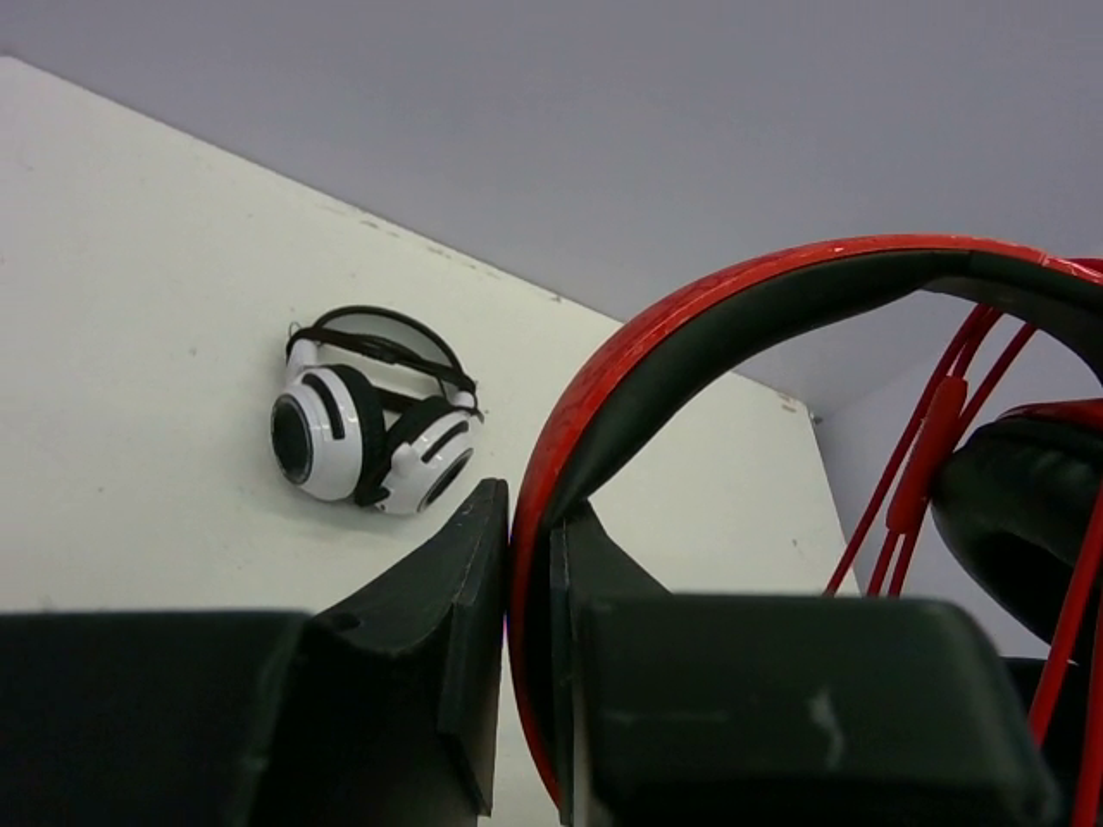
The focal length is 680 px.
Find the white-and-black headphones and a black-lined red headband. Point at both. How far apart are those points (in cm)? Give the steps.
White-and-black headphones: at (335, 447), depth ≈ 45.6 cm
Black-lined red headband: at (767, 300), depth ≈ 11.6 cm
Gap across the image ≈ 19.0 cm
Depth gap = 45.6 - 11.6 = 34.0 cm
Total distance = sqrt(gap across the image^2 + depth gap^2) = sqrt(19.0^2 + 34.0^2) = 38.9 cm
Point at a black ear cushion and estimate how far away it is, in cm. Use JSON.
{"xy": [1012, 498], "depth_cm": 14.1}
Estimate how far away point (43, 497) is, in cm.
41.9
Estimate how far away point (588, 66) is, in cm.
59.8
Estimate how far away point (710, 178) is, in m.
0.69
